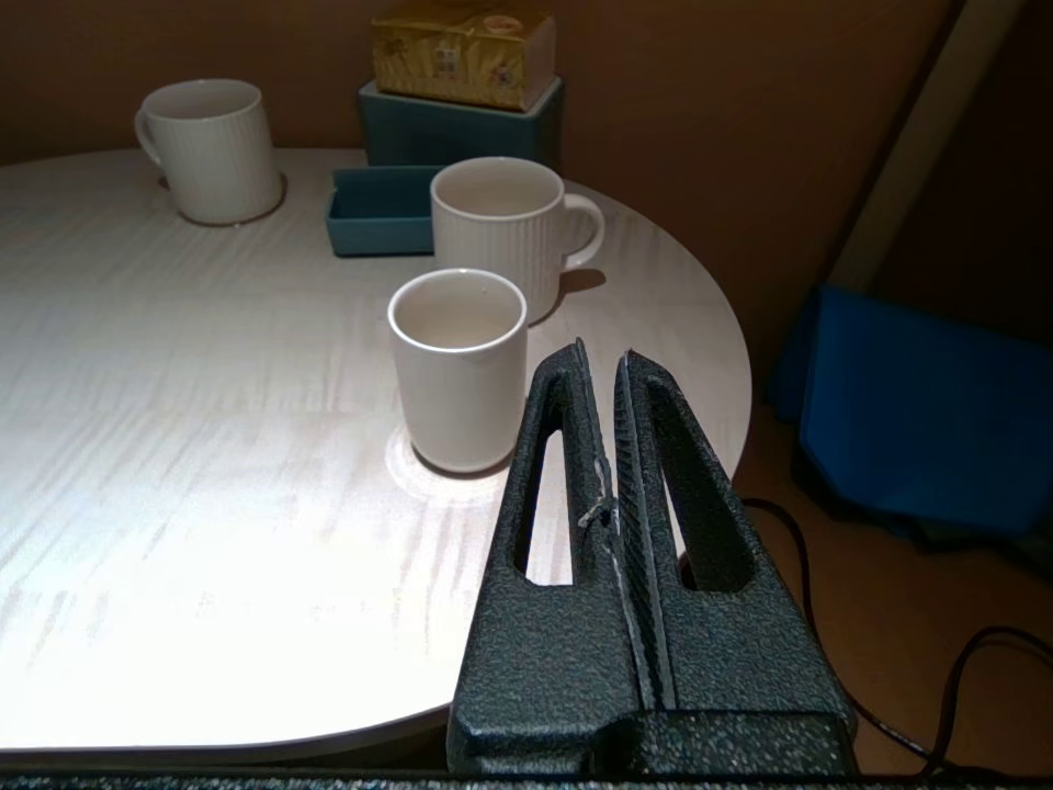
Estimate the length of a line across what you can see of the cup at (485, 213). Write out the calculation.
True size ≈ 12.0 cm
Endpoints: (432, 181), (576, 267)
Size in pixels = √((576 - 432)² + (267 - 181)²) = 168 px
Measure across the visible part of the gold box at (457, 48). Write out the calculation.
True size ≈ 14.9 cm
Endpoints: (373, 38), (553, 61)
Size in pixels = √((553 - 373)² + (61 - 38)²) = 181 px
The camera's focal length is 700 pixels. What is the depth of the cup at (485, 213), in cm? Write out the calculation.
Depth = focal length · true size / size in pixels = 700 · 12.0 / 168 = 50.0 cm
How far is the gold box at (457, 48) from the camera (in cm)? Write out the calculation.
Depth = focal length · true size / size in pixels = 700 · 14.9 / 181 = 57.6 cm
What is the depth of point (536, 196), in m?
0.50
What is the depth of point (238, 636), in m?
0.33
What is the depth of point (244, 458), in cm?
41.7
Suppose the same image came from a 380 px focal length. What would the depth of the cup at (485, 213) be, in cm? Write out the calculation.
Depth = focal length · true size / size in pixels = 380 · 12.0 / 168 = 27.1 cm
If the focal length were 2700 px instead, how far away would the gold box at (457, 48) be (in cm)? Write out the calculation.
Depth = focal length · true size / size in pixels = 2700 · 14.9 / 181 = 222.3 cm
